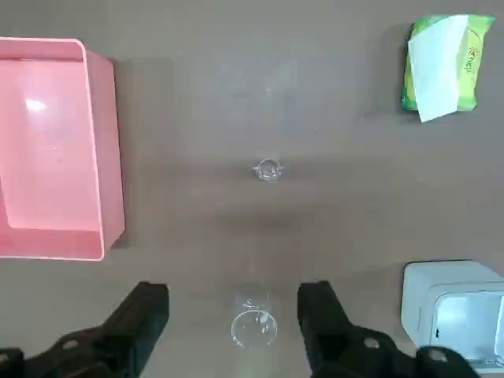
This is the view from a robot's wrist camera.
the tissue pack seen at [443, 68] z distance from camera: 43.4 centimetres.
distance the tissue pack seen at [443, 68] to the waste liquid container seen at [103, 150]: 51.7 centimetres.
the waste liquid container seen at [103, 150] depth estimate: 46.5 centimetres.
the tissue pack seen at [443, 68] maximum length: 14.3 centimetres.
